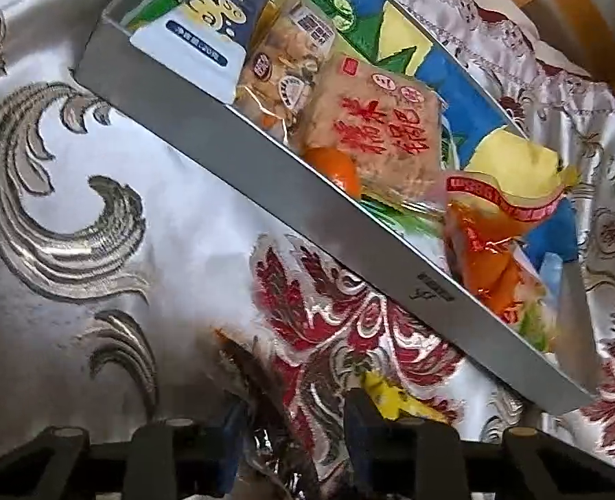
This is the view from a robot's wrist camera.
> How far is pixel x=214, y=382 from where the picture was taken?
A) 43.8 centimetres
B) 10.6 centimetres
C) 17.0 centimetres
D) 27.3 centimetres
C
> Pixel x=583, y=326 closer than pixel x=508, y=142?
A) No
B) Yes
B
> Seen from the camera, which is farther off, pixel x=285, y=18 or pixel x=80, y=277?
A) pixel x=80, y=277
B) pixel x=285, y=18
B
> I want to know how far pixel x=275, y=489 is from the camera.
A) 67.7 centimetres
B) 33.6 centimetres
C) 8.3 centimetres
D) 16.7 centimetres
D
